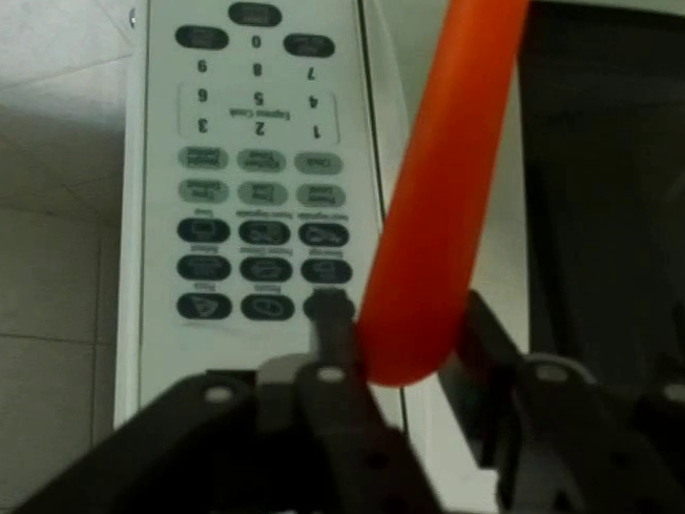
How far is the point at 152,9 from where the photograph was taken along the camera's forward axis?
0.850ft

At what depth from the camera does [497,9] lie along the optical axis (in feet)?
0.54

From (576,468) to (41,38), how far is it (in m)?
0.34

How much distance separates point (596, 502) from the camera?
94mm

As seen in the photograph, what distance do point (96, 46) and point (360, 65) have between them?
16.8cm

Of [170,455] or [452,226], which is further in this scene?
[452,226]

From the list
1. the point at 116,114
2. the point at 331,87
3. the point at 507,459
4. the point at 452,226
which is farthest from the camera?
the point at 116,114

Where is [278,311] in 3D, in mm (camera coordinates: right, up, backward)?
(-19, -16, -227)

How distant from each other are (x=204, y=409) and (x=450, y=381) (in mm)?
69

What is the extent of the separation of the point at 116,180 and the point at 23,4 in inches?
6.66

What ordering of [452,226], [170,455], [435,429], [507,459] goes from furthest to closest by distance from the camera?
[435,429] > [452,226] > [507,459] > [170,455]

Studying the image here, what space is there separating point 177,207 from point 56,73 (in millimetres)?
201

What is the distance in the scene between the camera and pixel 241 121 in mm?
250

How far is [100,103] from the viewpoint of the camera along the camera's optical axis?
41.7 cm

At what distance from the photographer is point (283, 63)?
263 mm

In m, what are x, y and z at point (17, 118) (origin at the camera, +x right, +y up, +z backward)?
(-0.185, 0.079, -0.422)

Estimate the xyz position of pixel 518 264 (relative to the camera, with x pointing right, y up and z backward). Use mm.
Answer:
(50, -2, -228)

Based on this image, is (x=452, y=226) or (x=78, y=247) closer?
(x=452, y=226)

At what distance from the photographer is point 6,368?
1.579 ft

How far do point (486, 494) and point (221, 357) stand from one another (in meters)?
0.08

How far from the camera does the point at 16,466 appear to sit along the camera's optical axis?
0.46 m

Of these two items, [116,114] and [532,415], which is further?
[116,114]

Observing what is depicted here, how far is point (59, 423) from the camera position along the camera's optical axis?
0.49 metres
